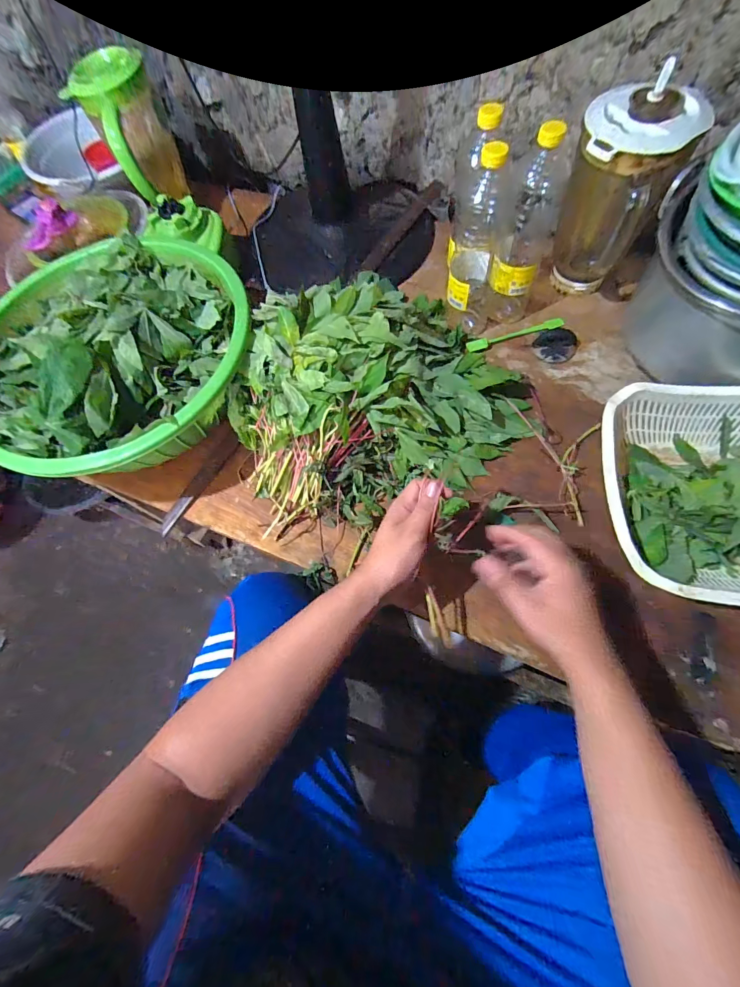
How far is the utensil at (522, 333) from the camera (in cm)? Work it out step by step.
Edge pixels: (466, 348), (564, 323)
Physical size ~ 18.1 cm
Size in pixels = sqrt((564 - 466)**2 + (348 - 323)**2) = 101 px
Focal length ~ 380 px
Depth = focal length * physical size / size in pixels = 380 * 18.1 / 101 = 68.1 cm
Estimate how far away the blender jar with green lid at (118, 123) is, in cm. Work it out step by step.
Edge pixels: (93, 51), (154, 206)
Physical size ~ 32.0 cm
Size in pixels = sqrt((154 - 93)**2 + (206 - 51)**2) = 167 px
Depth = focal length * physical size / size in pixels = 380 * 32.0 / 167 = 72.8 cm
